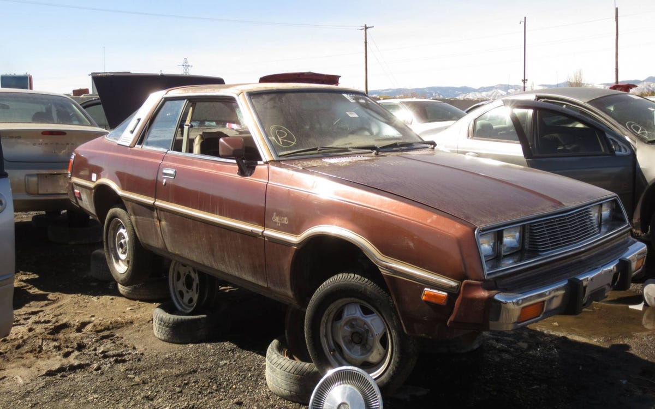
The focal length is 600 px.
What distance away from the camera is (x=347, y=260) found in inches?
135

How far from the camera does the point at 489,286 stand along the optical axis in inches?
107

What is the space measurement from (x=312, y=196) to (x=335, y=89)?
5.10 ft

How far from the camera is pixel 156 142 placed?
15.6 ft

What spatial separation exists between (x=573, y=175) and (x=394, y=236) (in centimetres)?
339

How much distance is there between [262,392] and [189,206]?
1.34 meters

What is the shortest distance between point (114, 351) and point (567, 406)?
2.89m

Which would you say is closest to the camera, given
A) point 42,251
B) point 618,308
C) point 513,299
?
point 513,299

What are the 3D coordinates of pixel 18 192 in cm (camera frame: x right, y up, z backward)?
(-315, 13, -617)

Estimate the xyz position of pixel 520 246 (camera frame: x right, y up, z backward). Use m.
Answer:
(0.96, -0.21, -3.00)

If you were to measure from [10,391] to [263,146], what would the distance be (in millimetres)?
2089

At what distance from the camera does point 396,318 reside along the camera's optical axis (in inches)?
115

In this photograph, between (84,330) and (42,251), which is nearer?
(84,330)

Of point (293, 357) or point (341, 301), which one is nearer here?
point (341, 301)

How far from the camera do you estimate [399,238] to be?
2.88m

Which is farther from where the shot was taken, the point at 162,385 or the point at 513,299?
the point at 162,385

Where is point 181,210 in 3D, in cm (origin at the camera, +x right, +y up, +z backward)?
(-100, -4, -416)

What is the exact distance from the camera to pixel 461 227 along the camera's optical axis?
2.75m

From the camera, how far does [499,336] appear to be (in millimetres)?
4258

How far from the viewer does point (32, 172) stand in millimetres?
6230

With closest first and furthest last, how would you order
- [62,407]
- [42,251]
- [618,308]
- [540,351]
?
[62,407] → [540,351] → [618,308] → [42,251]

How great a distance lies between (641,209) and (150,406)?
468 centimetres

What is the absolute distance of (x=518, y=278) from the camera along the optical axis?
286 centimetres
